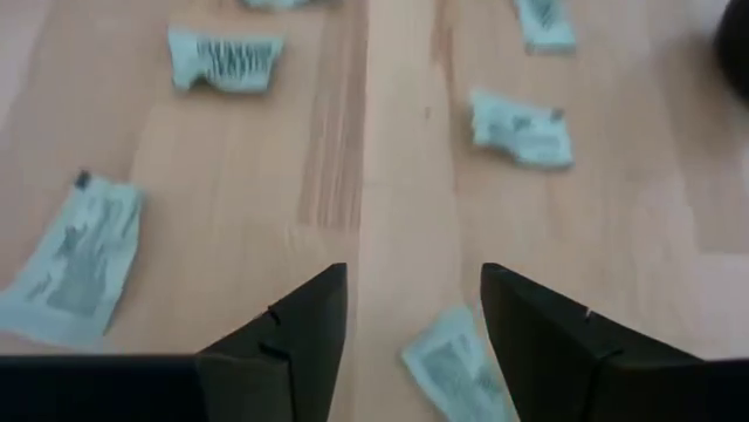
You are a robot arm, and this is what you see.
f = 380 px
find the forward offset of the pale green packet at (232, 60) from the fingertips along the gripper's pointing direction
79 mm

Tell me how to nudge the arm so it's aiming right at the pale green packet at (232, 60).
left by 72 mm and up by 60 mm

